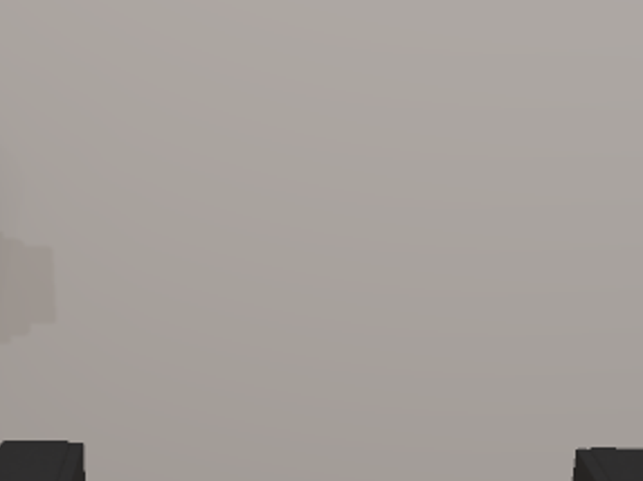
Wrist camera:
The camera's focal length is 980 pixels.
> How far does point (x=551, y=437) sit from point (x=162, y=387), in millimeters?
93 millimeters
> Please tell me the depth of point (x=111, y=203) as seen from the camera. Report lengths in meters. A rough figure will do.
0.22 meters
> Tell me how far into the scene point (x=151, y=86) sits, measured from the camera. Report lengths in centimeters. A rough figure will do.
21 centimeters
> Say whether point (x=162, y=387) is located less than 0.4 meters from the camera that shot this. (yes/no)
yes
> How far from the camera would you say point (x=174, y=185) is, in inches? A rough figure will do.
8 inches
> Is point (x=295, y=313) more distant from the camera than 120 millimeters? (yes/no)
yes
